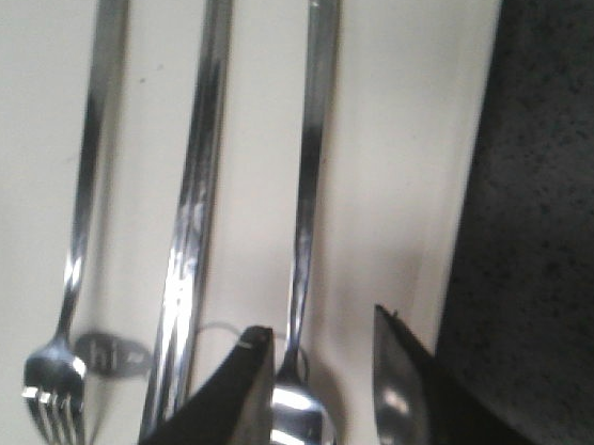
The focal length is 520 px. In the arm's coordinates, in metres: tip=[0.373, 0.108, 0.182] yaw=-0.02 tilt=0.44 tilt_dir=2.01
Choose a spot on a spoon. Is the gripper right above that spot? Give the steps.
Spoon: pixel (303, 429)
Where the gripper would land: (365, 318)
Offset right in the picture: about -0.020 m
Offset up in the picture: about -0.035 m
Picture right, in the arm's axes = (cos(yaw), sin(yaw)) = (cos(-0.02), sin(-0.02)) = (1.000, -0.020)
Picture up, in the arm's axes = (-sin(yaw), cos(yaw)) = (0.020, 1.000)
Move = offset right * picture right + offset up * picture up = -0.020 * (1.000, -0.020) + (-0.035) * (0.020, 1.000) = (-0.021, -0.035) m
New position = tip + move = (0.373, 0.108) + (-0.021, -0.035) = (0.352, 0.073) m
Length of the move = sqrt((-0.021)^2 + (-0.035)^2) = 0.041 m
Lined up (within 0.02 m)? 0.041 >= 0.02, so no
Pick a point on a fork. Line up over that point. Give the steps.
Fork: pixel (55, 372)
Where the gripper would land: (365, 318)
Offset right in the picture: about -0.106 m
Offset up in the picture: about -0.016 m
Picture right, in the arm's axes = (cos(yaw), sin(yaw)) = (cos(-0.02), sin(-0.02)) = (1.000, -0.020)
Picture up, in the arm's axes = (-sin(yaw), cos(yaw)) = (0.020, 1.000)
Move = offset right * picture right + offset up * picture up = -0.106 * (1.000, -0.020) + (-0.016) * (0.020, 1.000) = (-0.106, -0.014) m
New position = tip + move = (0.373, 0.108) + (-0.106, -0.014) = (0.267, 0.094) m
Length of the move = sqrt((-0.106)^2 + (-0.014)^2) = 0.107 m
Lined up already (within 0.02 m)? 0.107 >= 0.02, so no
